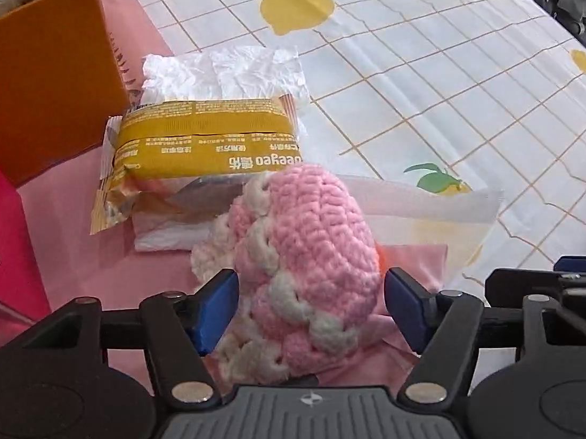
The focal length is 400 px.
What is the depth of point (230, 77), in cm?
25.6
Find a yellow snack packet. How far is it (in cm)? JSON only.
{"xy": [203, 141], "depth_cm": 18.6}
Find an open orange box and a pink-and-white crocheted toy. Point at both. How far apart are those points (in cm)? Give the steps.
Open orange box: pixel (32, 93), depth ≈ 17.6 cm
Pink-and-white crocheted toy: pixel (304, 242), depth ≈ 13.2 cm
Difference across the image ≈ 16.6 cm
Depth difference = 17.6 - 13.2 = 4.4 cm
Straight-line distance = sqrt(difference across the image^2 + depth difference^2) = sqrt(16.6^2 + 4.4^2) = 17.2 cm
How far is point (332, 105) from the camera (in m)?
0.28
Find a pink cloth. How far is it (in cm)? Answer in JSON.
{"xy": [70, 242], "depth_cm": 20.2}
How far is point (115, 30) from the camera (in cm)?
30.6
